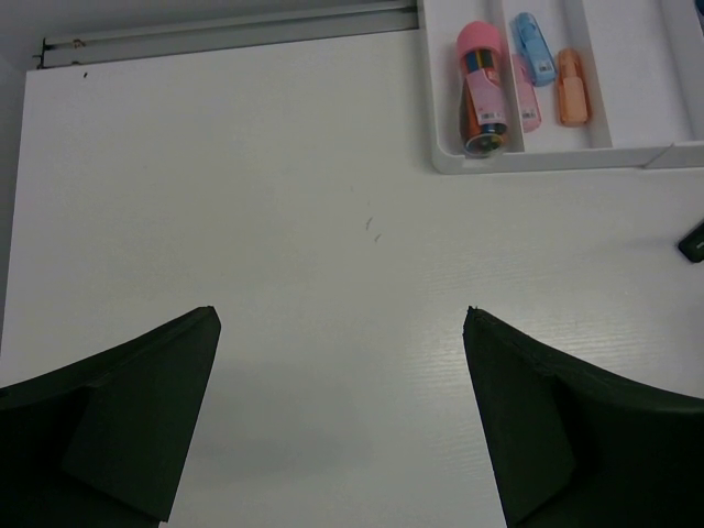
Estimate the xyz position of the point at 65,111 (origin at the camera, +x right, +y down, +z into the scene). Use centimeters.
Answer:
(-30.8, -16.2, 45.3)

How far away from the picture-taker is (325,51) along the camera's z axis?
461 mm

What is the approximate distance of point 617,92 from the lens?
435mm

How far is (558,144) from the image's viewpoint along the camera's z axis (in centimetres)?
42.4

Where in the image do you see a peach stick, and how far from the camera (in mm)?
[572, 99], 422 mm

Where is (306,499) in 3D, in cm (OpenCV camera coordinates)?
(-4.1, 19.4, 35.4)

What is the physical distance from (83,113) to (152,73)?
84 millimetres

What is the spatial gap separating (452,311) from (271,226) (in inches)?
7.40

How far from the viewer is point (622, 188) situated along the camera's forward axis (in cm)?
41.3

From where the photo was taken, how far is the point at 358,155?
1.407 feet

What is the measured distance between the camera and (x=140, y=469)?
0.098 meters

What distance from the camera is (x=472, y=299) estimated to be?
391mm

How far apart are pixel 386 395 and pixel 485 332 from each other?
26.5cm

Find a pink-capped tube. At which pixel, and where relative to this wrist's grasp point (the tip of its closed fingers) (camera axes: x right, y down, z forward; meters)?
(481, 94), offset (0.121, -0.175, 0.243)

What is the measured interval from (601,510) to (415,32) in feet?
1.607

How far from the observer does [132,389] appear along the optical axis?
95mm

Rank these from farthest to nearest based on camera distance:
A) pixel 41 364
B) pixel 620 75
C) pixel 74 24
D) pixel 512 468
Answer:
pixel 74 24 > pixel 620 75 > pixel 41 364 > pixel 512 468

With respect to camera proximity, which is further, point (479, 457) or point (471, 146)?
point (471, 146)
